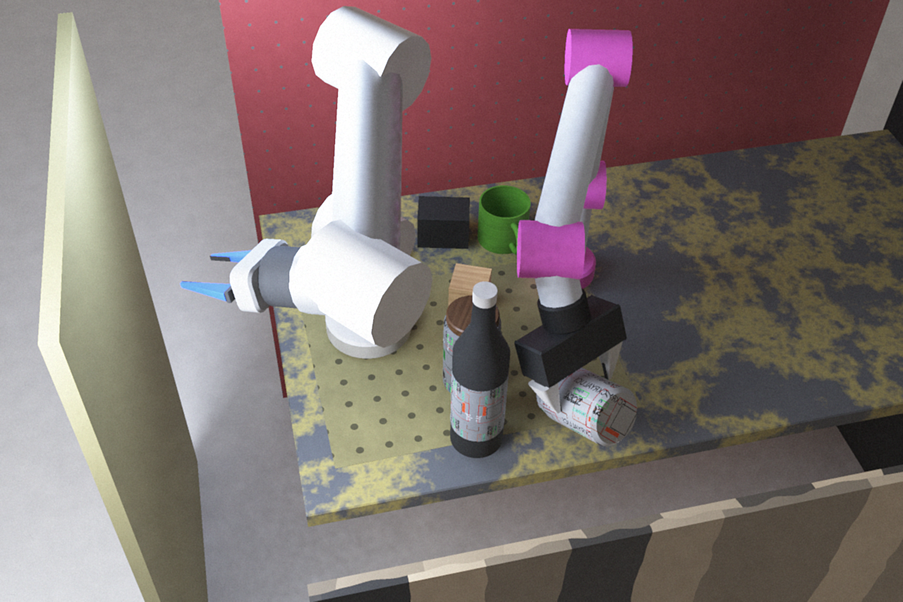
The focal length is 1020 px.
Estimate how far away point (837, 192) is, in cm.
186.5
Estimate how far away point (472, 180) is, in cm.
204.6
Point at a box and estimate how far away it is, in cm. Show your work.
Location: (443, 222)
Endpoints: (442, 247), (444, 196)
Span in the image = sqrt((444 - 442)^2 + (247 - 196)^2) = 51 px
Real span: about 8.6 cm
Distance = focal length * real span / span in the image = 1020 * 8.6 / 51 = 172.0 cm
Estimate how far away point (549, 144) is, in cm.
202.5
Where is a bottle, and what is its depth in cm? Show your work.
Location: (480, 379)
Endpoints: (452, 368), (508, 370)
Span in the image = sqrt((508 - 452)^2 + (370 - 368)^2) = 56 px
Real span: about 7.3 cm
Distance = focal length * real span / span in the image = 1020 * 7.3 / 56 = 133.0 cm
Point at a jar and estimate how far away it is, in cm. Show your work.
Location: (594, 407)
Endpoints: (559, 387), (632, 426)
Span in the image = sqrt((632 - 559)^2 + (426 - 387)^2) = 83 px
Real span: about 11.3 cm
Distance = focal length * real span / span in the image = 1020 * 11.3 / 83 = 138.9 cm
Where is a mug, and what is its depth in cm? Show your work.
Location: (501, 228)
Endpoints: (501, 254), (505, 185)
Span in the image = sqrt((505 - 501)^2 + (254 - 185)^2) = 69 px
Real span: about 11.9 cm
Distance = focal length * real span / span in the image = 1020 * 11.9 / 69 = 175.9 cm
